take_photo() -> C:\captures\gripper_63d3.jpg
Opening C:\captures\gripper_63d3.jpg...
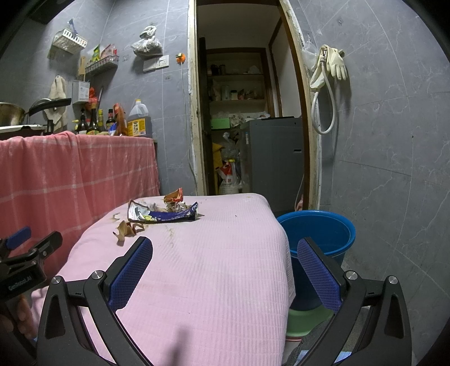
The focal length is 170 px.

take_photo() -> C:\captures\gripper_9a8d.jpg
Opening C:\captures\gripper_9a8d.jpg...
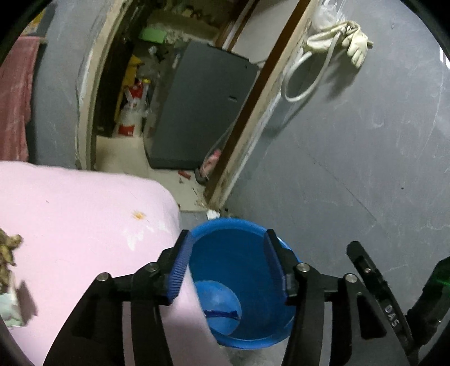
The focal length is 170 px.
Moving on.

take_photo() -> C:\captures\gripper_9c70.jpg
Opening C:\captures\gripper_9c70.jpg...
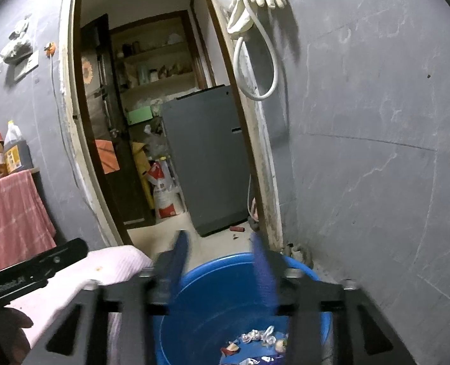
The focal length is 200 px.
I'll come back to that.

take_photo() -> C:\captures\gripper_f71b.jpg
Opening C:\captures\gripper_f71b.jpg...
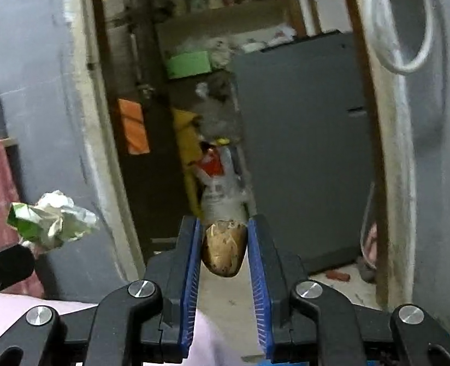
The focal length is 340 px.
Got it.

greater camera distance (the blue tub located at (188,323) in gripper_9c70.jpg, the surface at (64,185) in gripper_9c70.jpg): surface at (64,185) in gripper_9c70.jpg
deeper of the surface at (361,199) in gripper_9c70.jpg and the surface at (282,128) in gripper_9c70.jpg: surface at (282,128) in gripper_9c70.jpg
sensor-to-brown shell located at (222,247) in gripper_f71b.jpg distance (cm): 11.6
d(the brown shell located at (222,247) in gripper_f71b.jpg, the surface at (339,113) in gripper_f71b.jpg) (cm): 107.1
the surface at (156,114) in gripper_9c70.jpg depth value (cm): 167.4
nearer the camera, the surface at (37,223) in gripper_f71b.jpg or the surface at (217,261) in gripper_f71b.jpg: surface at (217,261) in gripper_f71b.jpg
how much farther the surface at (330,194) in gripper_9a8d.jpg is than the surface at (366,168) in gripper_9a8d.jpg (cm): 12.3
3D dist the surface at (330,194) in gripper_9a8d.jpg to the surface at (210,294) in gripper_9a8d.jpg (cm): 53.9
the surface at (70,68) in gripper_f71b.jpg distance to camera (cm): 71.1
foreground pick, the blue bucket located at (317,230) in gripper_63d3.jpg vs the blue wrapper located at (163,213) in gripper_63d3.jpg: blue wrapper
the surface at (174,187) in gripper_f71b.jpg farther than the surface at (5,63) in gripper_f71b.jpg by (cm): 94.3
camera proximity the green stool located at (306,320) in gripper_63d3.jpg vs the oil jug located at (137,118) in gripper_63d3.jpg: green stool
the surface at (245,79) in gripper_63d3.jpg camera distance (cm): 198.5
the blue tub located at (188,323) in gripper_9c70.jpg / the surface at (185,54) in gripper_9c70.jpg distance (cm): 214.9
